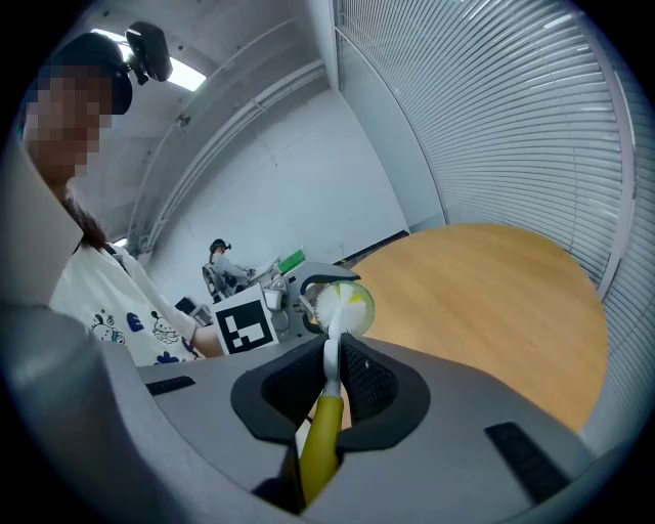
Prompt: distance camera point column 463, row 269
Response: Around 41.2 cm.

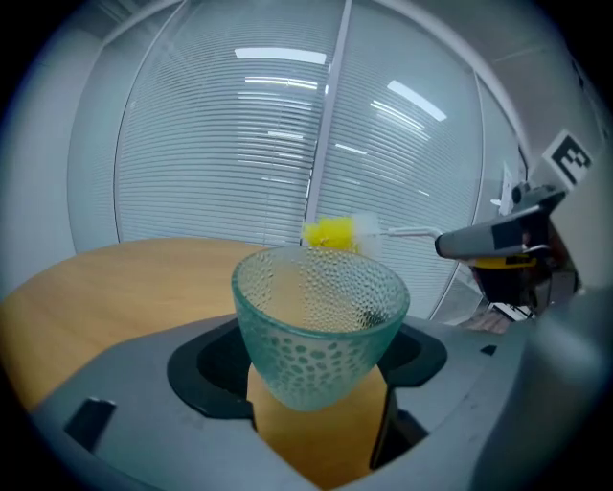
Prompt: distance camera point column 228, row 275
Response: Around 31.0 cm.

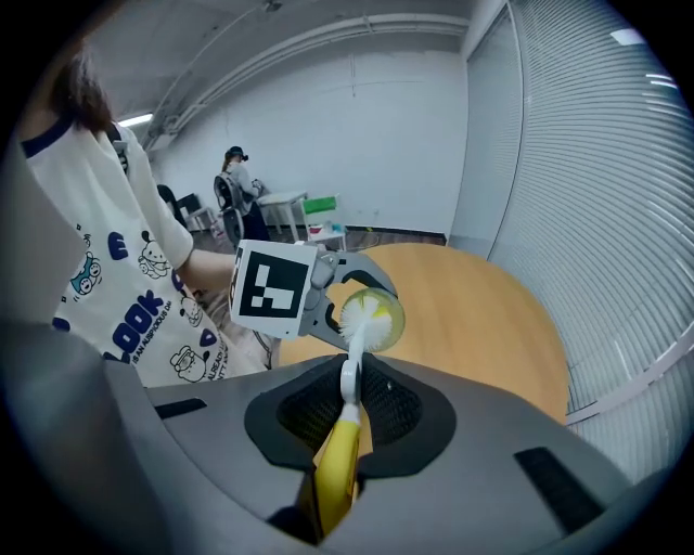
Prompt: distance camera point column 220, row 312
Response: Around 144.5 cm.

